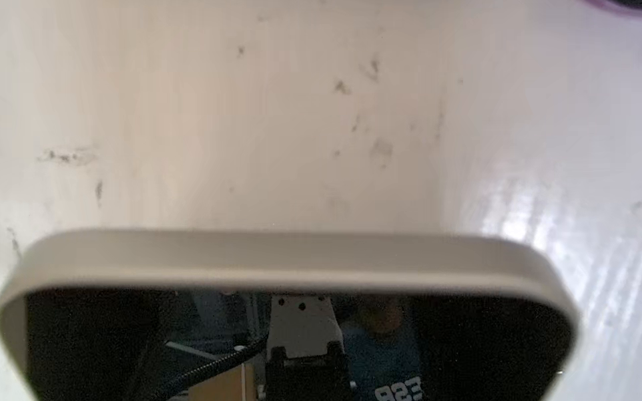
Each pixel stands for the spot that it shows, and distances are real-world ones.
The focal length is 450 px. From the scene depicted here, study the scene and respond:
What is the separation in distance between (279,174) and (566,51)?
54mm

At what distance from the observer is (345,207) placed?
91 mm

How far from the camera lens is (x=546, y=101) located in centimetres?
7.9

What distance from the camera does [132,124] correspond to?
0.283ft

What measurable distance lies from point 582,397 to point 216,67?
104mm

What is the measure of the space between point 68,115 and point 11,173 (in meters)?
0.021

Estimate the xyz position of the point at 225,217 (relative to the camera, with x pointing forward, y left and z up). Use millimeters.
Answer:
(95, 21, -3)

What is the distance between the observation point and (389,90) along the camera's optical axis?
0.080 meters

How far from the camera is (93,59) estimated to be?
0.081 metres

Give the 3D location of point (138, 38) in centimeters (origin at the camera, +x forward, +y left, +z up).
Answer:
(7.8, 3.4, 2.8)

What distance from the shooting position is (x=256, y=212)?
0.307ft

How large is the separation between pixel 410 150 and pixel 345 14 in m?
0.027

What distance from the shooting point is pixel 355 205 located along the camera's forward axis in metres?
0.091

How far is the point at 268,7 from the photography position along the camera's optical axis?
0.245 feet

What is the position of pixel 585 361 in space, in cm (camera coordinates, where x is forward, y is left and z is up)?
(10.4, -5.6, -3.1)

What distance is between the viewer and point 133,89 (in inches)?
3.27

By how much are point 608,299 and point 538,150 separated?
35mm

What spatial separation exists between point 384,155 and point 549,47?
0.032m
